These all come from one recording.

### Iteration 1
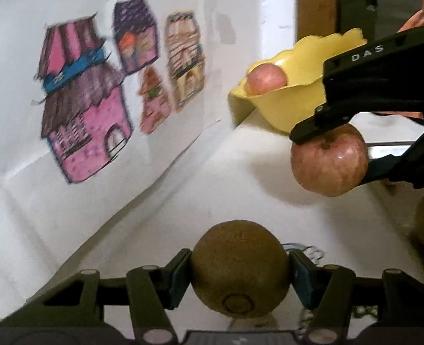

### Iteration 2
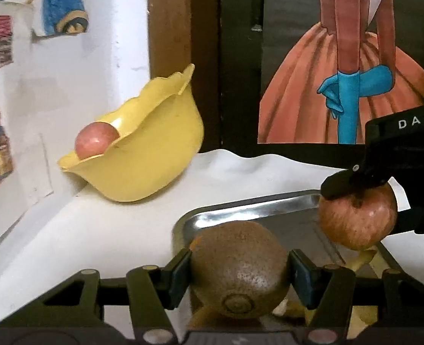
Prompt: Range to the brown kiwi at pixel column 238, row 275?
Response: 11.9 centimeters.

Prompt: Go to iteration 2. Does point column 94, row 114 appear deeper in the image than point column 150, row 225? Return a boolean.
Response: True

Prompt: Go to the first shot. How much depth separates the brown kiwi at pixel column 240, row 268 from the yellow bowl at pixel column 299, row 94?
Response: 21.3 centimeters.

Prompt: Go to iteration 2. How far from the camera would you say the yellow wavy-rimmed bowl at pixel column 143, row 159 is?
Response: 30.1 centimeters.

